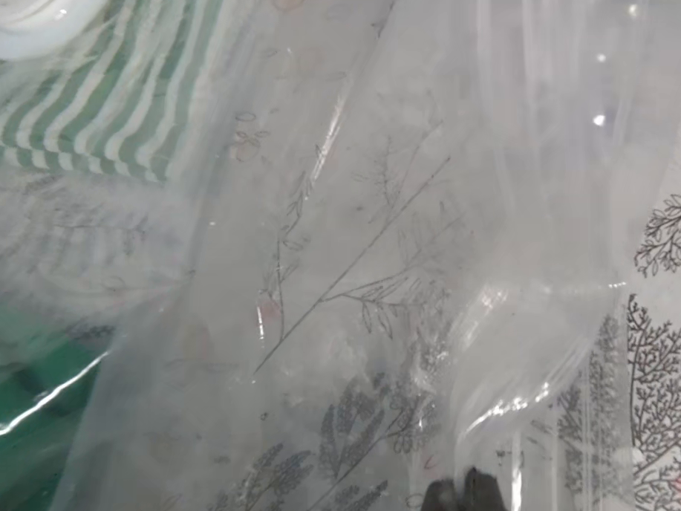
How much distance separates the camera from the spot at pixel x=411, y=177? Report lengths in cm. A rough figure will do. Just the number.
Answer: 15
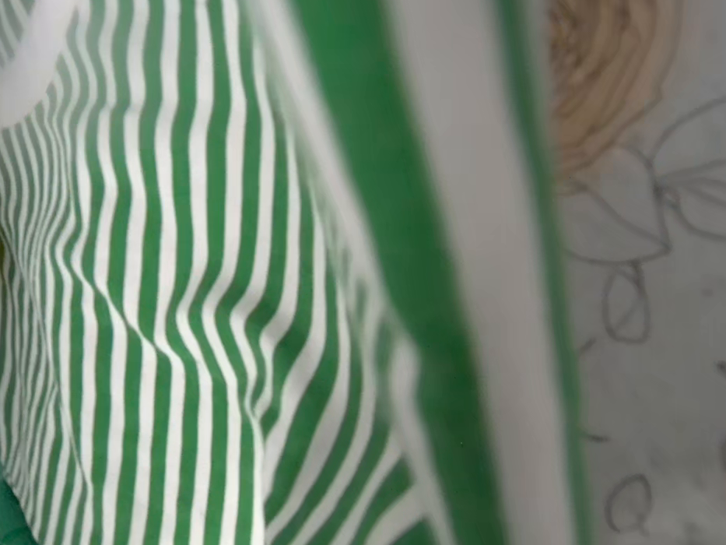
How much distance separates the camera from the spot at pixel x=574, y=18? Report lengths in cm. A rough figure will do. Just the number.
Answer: 9
